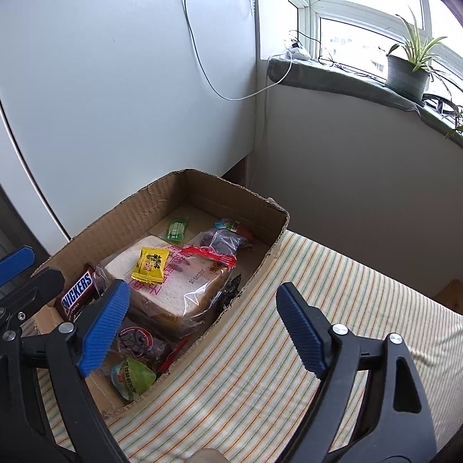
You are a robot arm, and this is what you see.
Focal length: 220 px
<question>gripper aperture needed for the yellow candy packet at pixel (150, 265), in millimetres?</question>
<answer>about 25 millimetres</answer>
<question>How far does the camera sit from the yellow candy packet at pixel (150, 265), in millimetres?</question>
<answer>about 189 millimetres</answer>
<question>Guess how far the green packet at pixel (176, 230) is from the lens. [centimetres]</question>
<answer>about 28.3 centimetres</answer>
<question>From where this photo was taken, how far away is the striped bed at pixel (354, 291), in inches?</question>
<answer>about 8.2 inches</answer>
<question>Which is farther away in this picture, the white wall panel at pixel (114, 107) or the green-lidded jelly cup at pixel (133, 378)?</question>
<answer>the white wall panel</answer>
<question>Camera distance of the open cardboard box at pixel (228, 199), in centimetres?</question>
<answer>about 27.5 centimetres</answer>
